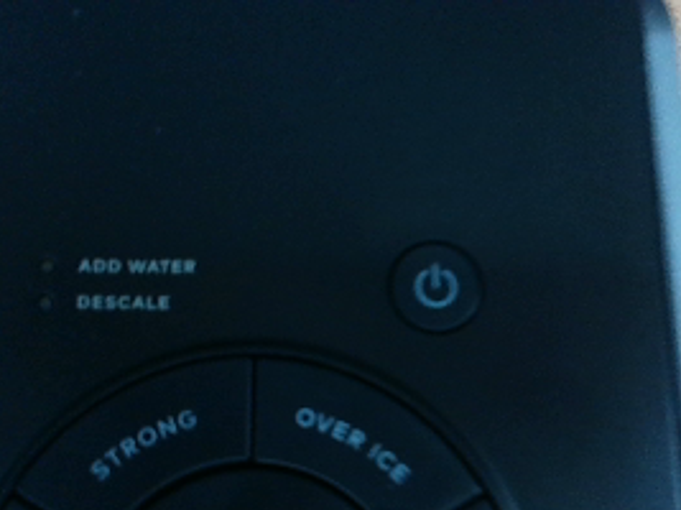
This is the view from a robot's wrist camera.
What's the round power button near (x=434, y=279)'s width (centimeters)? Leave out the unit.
1.1

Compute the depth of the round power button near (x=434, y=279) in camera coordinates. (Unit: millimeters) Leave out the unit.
102

